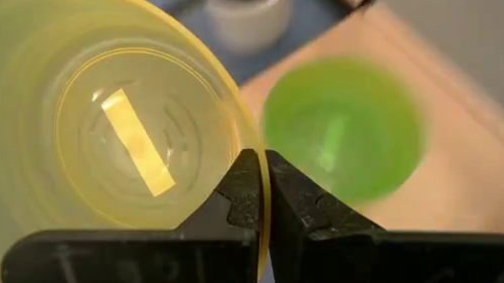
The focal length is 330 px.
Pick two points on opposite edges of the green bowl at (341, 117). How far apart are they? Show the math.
True span ≈ 12.4 cm
Opposite edges: (284, 76), (412, 172)
Apparent span = √((412 − 284)² + (172 − 76)²) = 160 px
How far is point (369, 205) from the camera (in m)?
0.264
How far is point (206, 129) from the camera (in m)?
0.148
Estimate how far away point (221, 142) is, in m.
0.145
